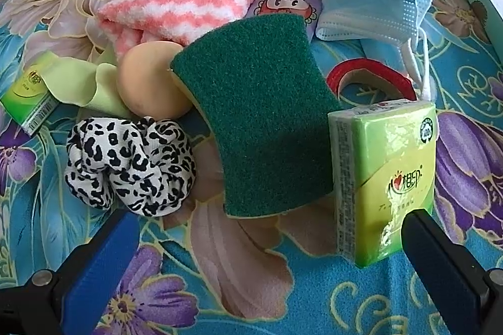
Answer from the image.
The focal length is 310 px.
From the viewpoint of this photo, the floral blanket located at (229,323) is 12 cm away.
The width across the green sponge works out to 6 cm.
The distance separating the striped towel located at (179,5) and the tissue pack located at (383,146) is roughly 15 cm.
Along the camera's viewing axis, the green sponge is 14 cm out.
